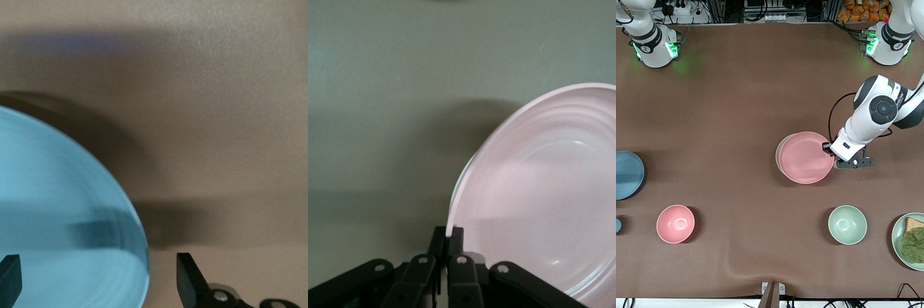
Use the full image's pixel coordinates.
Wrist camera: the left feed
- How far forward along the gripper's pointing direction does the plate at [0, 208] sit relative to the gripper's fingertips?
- 0.6 cm
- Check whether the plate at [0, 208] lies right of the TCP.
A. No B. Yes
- A
